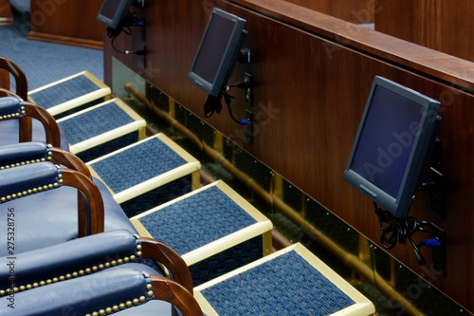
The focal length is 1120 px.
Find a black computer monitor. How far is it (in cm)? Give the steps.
Position in the image: (392, 145)
Edges: (381, 206), (404, 86)
Size in pixels = sqrt((404 - 381)^2 + (206 - 86)^2) = 122 px
Real size ≈ 29.0 cm
Distance = focal length * real size / size in pixels = 1120 * 29.0 / 122 = 266.2 cm
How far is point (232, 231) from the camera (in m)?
3.272
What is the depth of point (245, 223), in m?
3.289
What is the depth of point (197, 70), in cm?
361.5
